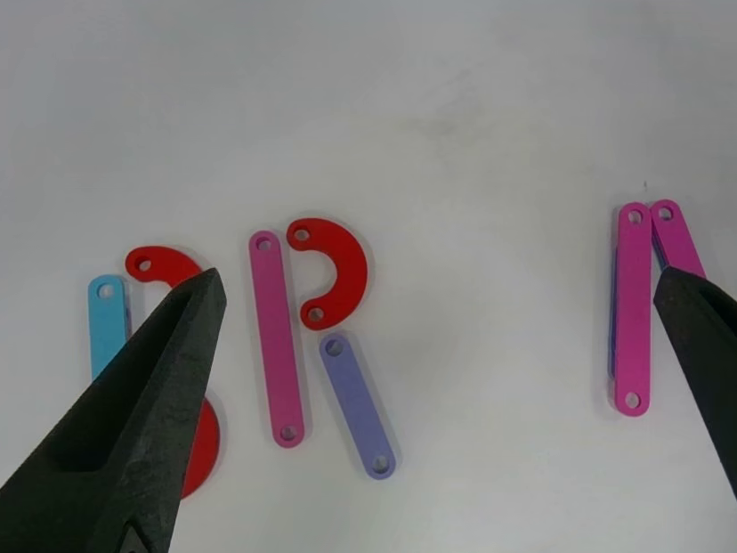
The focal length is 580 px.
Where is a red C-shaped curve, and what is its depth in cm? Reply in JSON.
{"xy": [155, 264], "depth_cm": 34.2}
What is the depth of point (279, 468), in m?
0.325
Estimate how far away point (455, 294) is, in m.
0.350
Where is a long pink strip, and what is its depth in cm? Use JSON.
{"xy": [634, 223], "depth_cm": 35.3}
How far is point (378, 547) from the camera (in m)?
0.317
